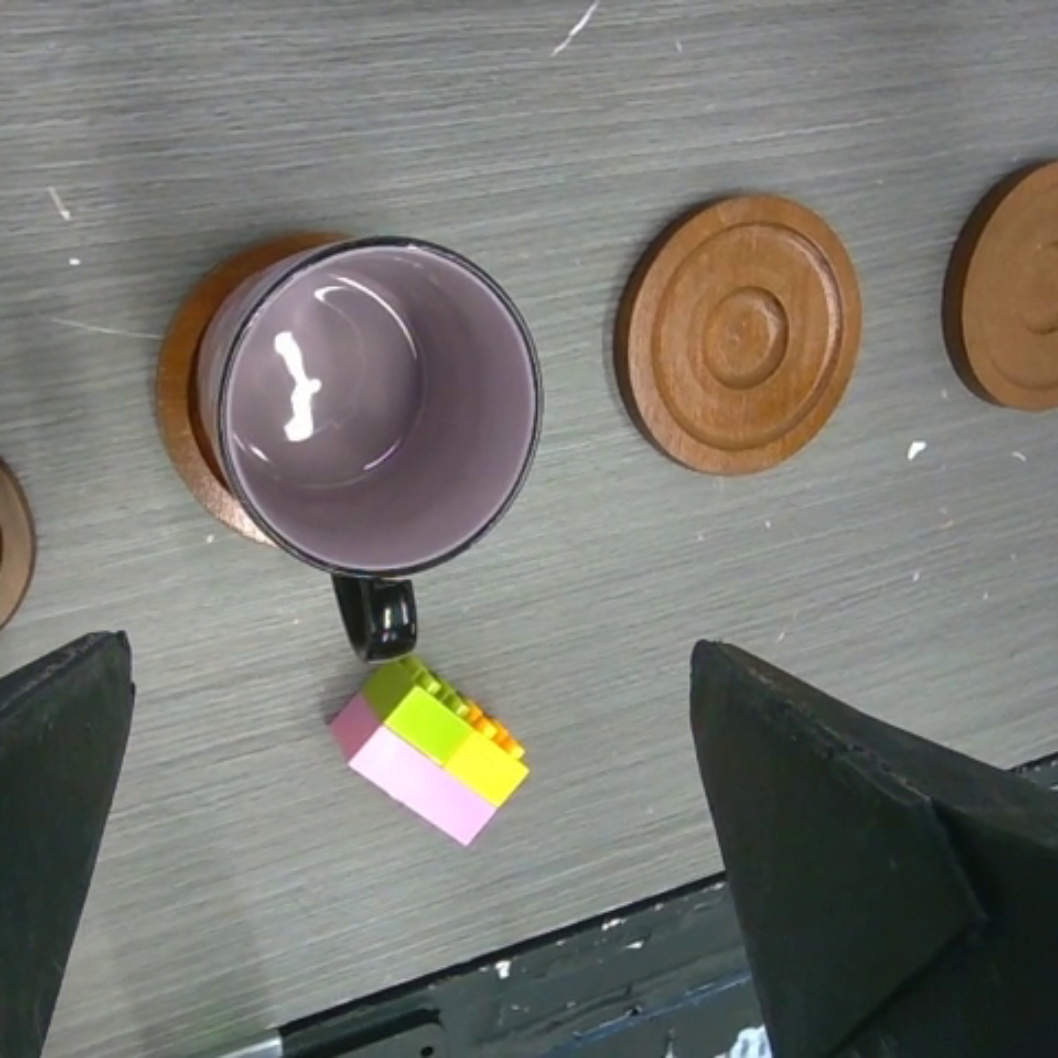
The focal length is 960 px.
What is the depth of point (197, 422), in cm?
31.7
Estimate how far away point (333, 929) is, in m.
0.400
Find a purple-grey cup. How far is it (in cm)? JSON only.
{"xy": [366, 369], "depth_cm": 33.8}
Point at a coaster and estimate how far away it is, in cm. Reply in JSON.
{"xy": [737, 309], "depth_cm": 37.6}
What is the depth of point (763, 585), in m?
0.425
